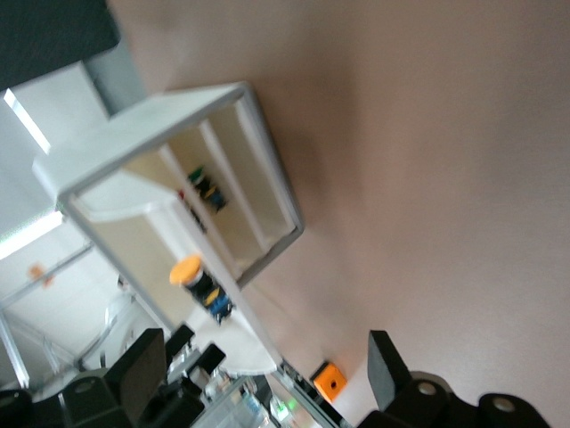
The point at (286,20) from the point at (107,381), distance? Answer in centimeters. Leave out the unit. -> 38.4
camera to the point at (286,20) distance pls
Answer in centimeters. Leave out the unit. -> 37.8
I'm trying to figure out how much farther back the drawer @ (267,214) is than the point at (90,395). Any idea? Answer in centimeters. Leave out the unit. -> 55.2
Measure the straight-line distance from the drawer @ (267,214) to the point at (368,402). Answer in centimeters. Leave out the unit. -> 72.3
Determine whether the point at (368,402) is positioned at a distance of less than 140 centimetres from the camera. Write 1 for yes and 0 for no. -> 1
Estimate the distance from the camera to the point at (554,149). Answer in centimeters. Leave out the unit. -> 26.1
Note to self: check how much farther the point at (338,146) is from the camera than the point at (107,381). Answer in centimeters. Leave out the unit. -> 32.6
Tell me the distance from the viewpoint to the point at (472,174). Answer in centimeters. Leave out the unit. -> 32.3
